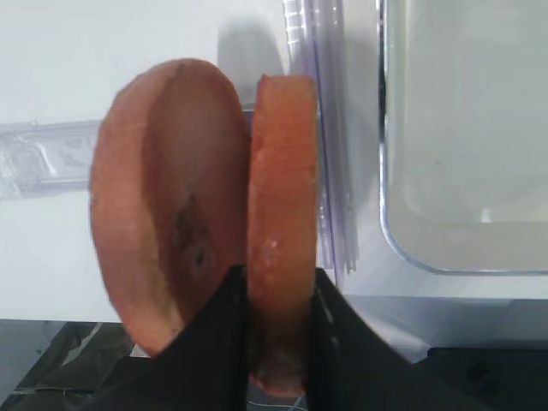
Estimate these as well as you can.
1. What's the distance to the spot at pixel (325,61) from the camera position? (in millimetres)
165 millimetres
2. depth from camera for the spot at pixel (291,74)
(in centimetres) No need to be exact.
17 centimetres
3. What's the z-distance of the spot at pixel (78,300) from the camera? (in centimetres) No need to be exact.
26 centimetres
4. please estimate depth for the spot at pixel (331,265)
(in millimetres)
212 millimetres
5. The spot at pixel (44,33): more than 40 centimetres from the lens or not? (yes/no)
No
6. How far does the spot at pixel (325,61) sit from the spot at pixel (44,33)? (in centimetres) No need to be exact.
12 centimetres
